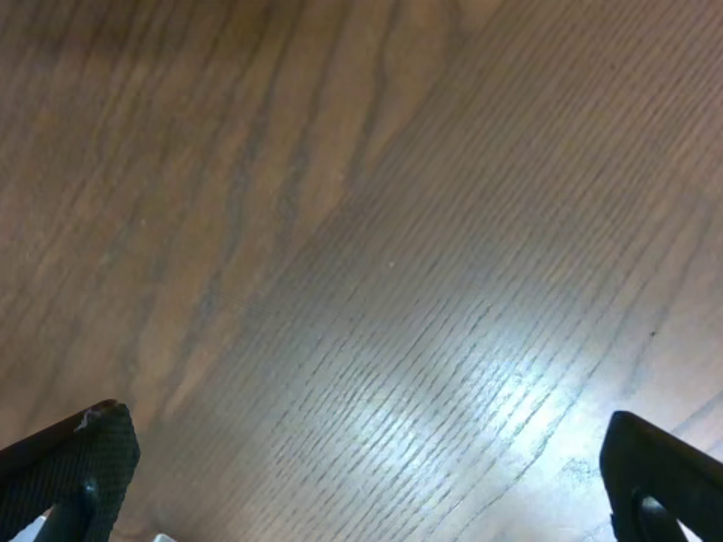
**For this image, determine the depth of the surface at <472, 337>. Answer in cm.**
I'd say 23.5 cm.

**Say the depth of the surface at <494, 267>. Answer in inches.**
8.9 in from the camera.

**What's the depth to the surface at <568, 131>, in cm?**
That's 21.3 cm.

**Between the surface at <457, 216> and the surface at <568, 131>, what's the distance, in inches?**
2.4 in or so.

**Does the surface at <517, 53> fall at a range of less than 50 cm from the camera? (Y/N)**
Y

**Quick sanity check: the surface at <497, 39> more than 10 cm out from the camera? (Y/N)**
Y

